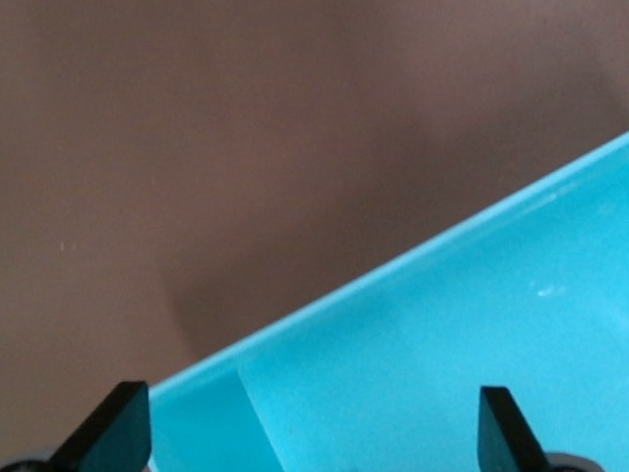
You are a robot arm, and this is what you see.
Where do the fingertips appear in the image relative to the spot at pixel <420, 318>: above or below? Below.
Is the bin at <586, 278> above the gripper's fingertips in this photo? Yes.
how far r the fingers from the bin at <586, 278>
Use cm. Around 22.2 cm.
